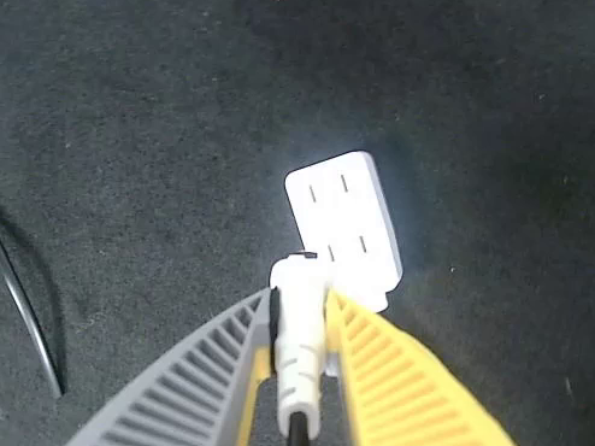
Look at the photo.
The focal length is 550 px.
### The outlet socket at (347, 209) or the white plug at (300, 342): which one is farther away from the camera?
the outlet socket

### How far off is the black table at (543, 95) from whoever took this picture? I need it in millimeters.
189 mm

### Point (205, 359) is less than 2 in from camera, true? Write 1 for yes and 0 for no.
0

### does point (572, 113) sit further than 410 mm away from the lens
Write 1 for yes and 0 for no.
0

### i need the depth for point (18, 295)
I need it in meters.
0.255 m

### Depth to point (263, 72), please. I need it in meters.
0.213 m

